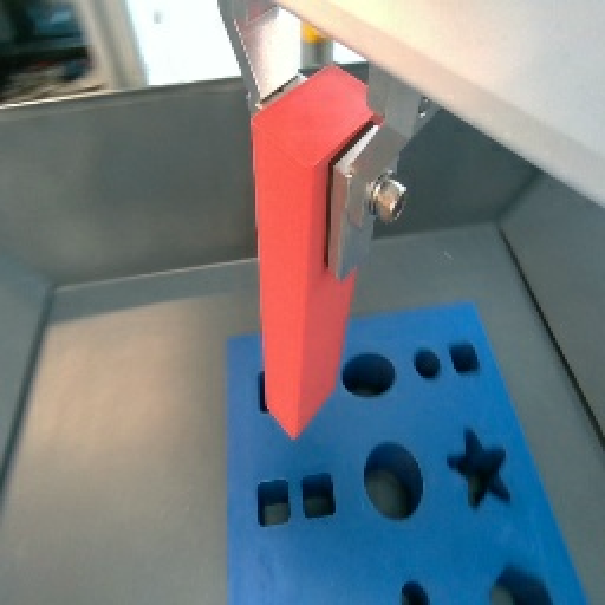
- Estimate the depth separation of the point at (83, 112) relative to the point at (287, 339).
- 173 millimetres
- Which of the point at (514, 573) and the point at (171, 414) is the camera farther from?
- The point at (171, 414)
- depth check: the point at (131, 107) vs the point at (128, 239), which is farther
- The point at (128, 239)
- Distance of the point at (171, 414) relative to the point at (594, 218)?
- 437 millimetres
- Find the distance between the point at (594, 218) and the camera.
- 361 millimetres
